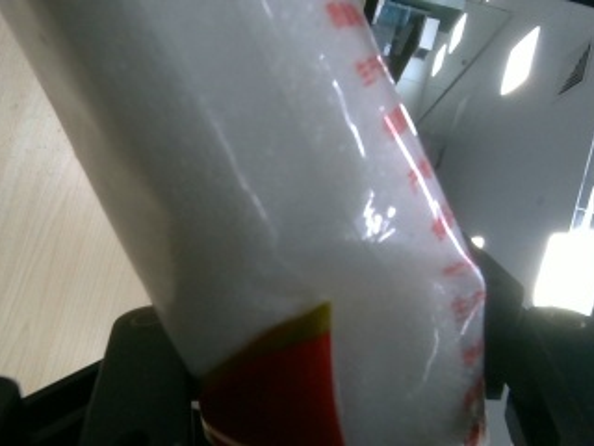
Prompt: What is the distance between the camera and the surface at (580, 214)? [centimetres]
Response: 260.9 centimetres

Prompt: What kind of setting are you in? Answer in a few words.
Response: Indoors, in a room with ceiling lights

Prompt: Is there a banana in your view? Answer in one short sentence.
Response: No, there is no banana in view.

Prompt: Distance of the bag at (271, 203) from the lens? [centimetres]
Response: 6.2 centimetres

Prompt: What distance separates the bag at (271, 203) from the surface at (91, 357)? [centimetres]
Response: 45.0 centimetres

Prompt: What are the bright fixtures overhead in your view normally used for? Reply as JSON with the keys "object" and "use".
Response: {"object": "ceiling lights", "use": "lighting up a room"}

